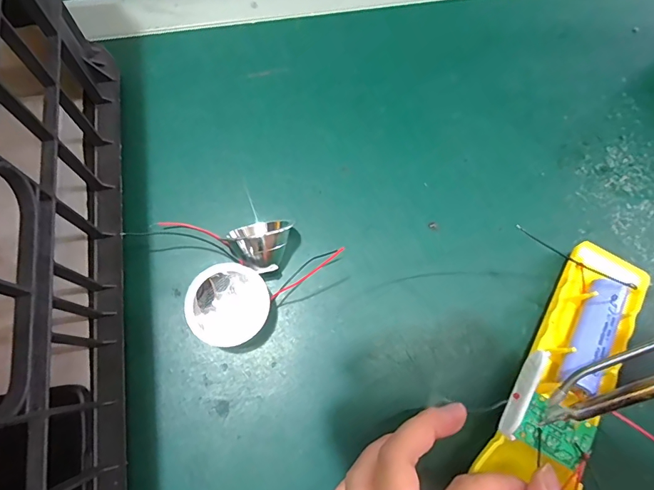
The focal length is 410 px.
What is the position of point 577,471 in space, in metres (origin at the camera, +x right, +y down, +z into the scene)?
(0.122, 0.112, 0.207)

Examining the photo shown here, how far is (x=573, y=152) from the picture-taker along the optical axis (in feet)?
0.96

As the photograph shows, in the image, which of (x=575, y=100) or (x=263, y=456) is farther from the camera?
(x=575, y=100)

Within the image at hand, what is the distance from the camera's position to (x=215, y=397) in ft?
0.75

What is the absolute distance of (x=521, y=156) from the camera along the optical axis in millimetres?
288

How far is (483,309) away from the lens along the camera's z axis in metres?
0.26

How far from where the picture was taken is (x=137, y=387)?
0.23m

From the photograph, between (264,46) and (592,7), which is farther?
(592,7)

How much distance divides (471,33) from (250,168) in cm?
19.2

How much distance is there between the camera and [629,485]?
234 mm

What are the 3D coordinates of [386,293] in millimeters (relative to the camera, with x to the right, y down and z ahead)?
(37, 30, 255)

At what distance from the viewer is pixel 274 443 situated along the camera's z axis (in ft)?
0.74

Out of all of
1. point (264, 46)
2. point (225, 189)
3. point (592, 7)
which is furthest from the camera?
point (592, 7)

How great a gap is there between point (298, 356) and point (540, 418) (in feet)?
0.43

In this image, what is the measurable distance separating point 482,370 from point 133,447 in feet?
0.66

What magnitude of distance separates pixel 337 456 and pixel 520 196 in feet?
0.66

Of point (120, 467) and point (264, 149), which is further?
point (264, 149)

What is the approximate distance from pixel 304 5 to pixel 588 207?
25.3cm

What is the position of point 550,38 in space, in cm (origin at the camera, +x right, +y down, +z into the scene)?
(16.6, -15.5, 31.4)

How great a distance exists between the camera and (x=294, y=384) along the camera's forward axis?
0.774ft

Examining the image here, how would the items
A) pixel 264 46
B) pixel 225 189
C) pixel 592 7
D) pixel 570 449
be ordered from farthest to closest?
pixel 592 7, pixel 264 46, pixel 225 189, pixel 570 449

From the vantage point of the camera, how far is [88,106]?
0.864 feet

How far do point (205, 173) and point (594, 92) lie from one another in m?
0.29
